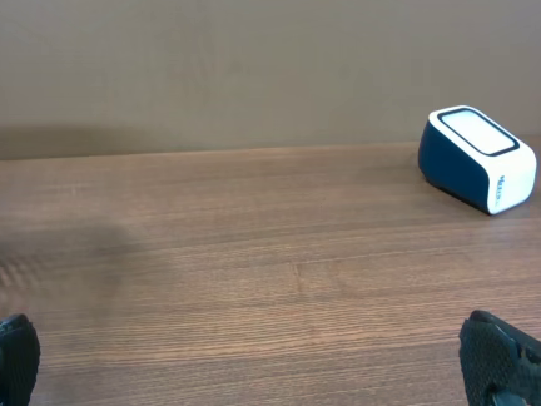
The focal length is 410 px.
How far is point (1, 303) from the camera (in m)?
0.351
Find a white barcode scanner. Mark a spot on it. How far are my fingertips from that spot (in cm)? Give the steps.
Where the fingertips would meet: at (246, 336), depth ≈ 9.5 cm
White barcode scanner: at (476, 159), depth ≈ 45.0 cm
Ahead = object depth - fingertip depth = 45.0 - 9.5 = 35.5 cm
Right of the fingertips ≈ 25.2 cm
Down from the fingertips ≈ -7.0 cm
Straight-line distance = √(ahead² + right² + down²) = √(35.5² + 25.2² + (-7.0)²) = 44.1 cm
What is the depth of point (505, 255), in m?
0.398
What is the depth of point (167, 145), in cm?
63.7
